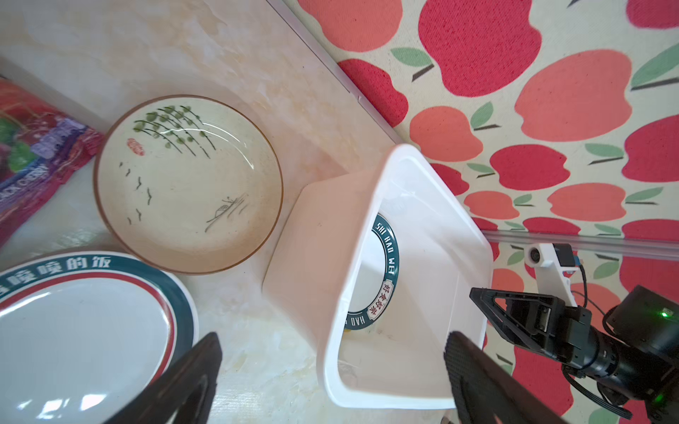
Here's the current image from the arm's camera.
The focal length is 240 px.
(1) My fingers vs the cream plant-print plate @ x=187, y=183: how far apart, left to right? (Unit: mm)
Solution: left: 165 mm
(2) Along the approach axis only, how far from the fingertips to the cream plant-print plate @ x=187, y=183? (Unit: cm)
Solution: around 18.5 cm
